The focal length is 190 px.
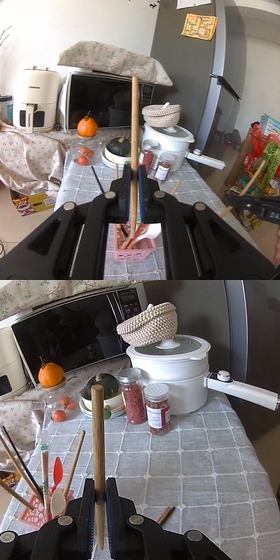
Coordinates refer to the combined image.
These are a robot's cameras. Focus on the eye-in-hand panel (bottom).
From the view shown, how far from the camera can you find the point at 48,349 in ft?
1.78

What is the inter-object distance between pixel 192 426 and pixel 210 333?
35.4 cm

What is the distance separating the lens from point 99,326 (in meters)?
0.58

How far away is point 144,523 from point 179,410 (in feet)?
1.47

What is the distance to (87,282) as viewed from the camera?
46.4 centimetres

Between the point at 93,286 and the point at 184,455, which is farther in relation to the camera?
the point at 93,286

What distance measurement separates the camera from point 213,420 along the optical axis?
1.617ft

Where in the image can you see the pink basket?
(36,511)

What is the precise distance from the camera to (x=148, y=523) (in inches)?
2.87

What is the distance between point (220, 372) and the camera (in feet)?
1.47

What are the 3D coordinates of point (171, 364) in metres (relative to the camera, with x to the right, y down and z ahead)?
(0.077, -0.129, 0.421)

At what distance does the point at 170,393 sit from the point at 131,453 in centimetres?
17.8

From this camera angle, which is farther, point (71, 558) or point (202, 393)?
point (202, 393)

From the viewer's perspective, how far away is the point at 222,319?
50.0cm

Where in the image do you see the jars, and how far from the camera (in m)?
(158,409), 0.429 m

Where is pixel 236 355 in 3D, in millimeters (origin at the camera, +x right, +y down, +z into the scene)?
(318, -207, 522)

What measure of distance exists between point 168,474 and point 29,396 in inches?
22.30

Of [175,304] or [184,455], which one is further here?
[175,304]

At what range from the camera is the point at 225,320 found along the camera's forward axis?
1.617ft
